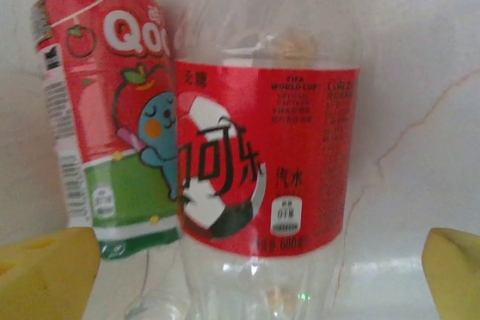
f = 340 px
1. What's the left/right, up/down, in/out move that gets the jaws onto the white-capped plastic bottle at pixel (268, 47)?
1: 0 centimeters to the right, 5 centimeters down, 4 centimeters forward
2: 0 centimeters to the right, 5 centimeters up, 4 centimeters forward
2
2. Work out how far the red label at pixel (264, 133) is from the camera's viewpoint.
1: 11 centimeters
2: 42 centimeters
3: 21 centimeters
4: 85 centimeters
1
3. Say the move that gets the fingers lined up with the red label at pixel (264, 133).
1: 0 centimeters to the right, 2 centimeters down
2: 0 centimeters to the right, 2 centimeters up
2
